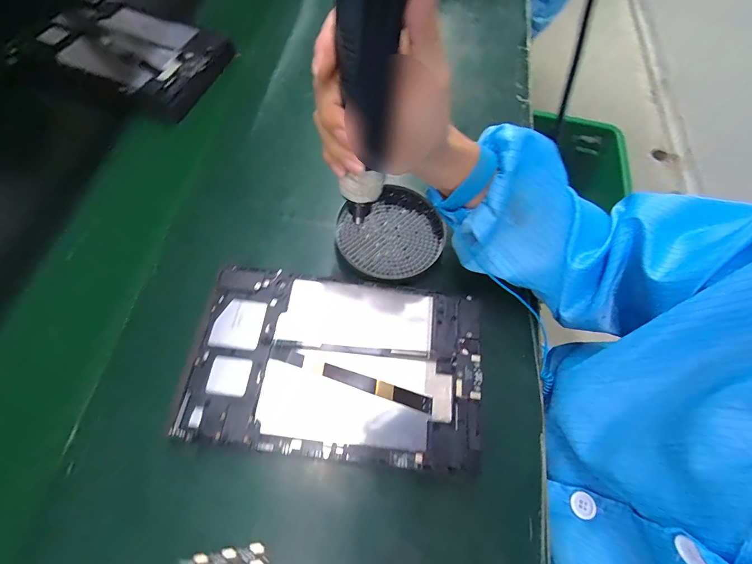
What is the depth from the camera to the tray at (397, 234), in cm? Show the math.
Edge pixels: (334, 235), (446, 234)
True size parallel to the image plane ≈ 11.9 cm
Apparent size = √((446 - 334)² + (235 - 234)²) = 112 px
Focal length ≈ 350 px
Distance from the camera = focal length × true size / apparent size = 350 × 11.9 / 112 = 37.2 cm
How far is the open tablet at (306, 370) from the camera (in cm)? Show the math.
Edge pixels: (194, 350), (482, 392)
True size parallel to the image plane ≈ 25.0 cm
Apparent size = √((482 - 194)² + (392 - 350)²) = 291 px
Distance from the camera = focal length × true size / apparent size = 350 × 25.0 / 291 = 30.1 cm
